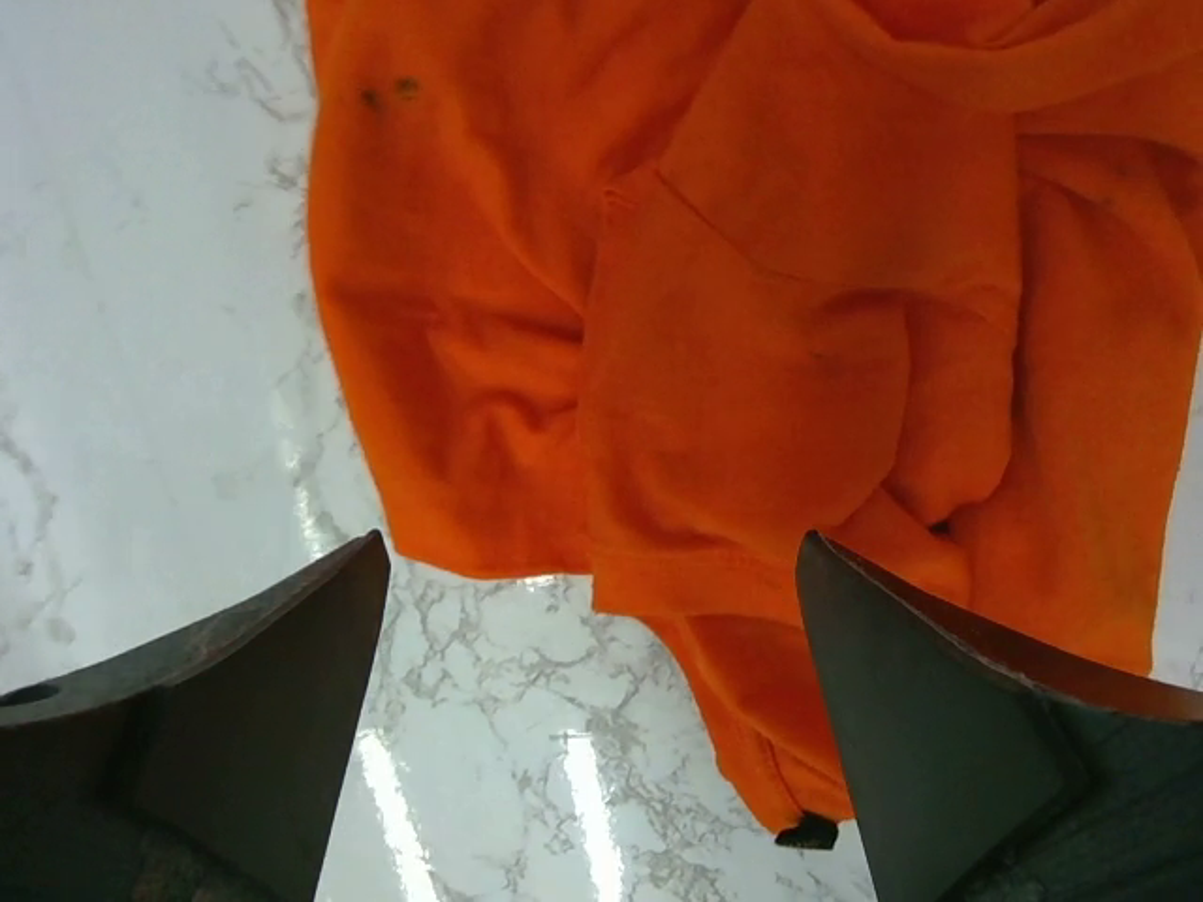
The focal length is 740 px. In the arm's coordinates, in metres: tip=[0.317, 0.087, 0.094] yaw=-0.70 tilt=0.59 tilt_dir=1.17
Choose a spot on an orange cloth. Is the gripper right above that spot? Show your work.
Orange cloth: pixel (700, 282)
Where the gripper would land: (628, 472)
Gap right in the picture ~ 0.017 m
Gap up in the picture ~ 0.051 m
Picture right, in the arm's axes = (cos(yaw), sin(yaw)) = (cos(-0.70), sin(-0.70)) = (0.765, -0.644)
Picture up, in the arm's axes = (-sin(yaw), cos(yaw)) = (0.644, 0.765)
Move = gap right * picture right + gap up * picture up = 0.017 * (0.765, -0.644) + 0.051 * (0.644, 0.765) = (0.046, 0.028) m
Goal = tip + move = (0.317, 0.087) + (0.046, 0.028) = (0.363, 0.115) m
Length of the move = sqrt(0.046**2 + 0.028**2) = 0.054 m
Lined up (within 0.02 m)? 0.054 >= 0.02, so no
